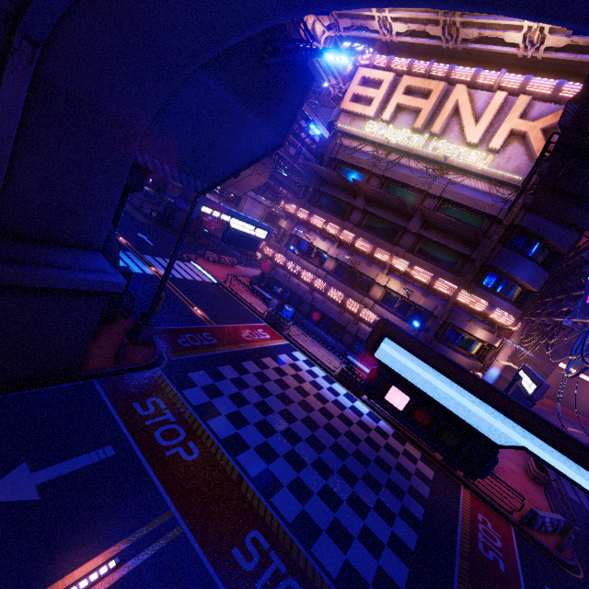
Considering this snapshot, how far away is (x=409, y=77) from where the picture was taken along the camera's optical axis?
21.9 meters

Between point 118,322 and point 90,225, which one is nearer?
point 90,225

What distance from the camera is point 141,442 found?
31.0 feet

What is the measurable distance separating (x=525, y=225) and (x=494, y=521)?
1727 centimetres

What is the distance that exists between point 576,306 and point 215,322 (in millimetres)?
23259

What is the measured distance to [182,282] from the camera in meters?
23.3

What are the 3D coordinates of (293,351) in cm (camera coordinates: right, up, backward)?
(-10, -419, -2180)

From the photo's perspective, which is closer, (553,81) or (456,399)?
(456,399)

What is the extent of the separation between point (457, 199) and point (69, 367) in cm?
2437

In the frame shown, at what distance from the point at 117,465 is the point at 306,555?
20.2 ft

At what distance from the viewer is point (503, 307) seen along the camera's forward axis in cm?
2019

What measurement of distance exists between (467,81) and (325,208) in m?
13.5

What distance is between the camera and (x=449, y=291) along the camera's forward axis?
67.1 feet

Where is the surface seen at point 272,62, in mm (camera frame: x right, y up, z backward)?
(-692, 7434, -9422)

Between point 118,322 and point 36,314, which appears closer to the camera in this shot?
point 36,314

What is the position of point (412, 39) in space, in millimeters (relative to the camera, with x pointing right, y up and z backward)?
(8765, 18929, -21828)

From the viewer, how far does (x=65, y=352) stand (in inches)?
382

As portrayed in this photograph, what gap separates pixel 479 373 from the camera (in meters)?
22.2

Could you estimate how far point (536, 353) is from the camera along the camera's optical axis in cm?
3528

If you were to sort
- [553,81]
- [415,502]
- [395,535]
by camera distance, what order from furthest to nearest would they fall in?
[553,81] → [415,502] → [395,535]

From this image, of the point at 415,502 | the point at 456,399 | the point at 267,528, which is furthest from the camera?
the point at 415,502

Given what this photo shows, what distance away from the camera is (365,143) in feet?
81.5

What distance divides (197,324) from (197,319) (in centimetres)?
64
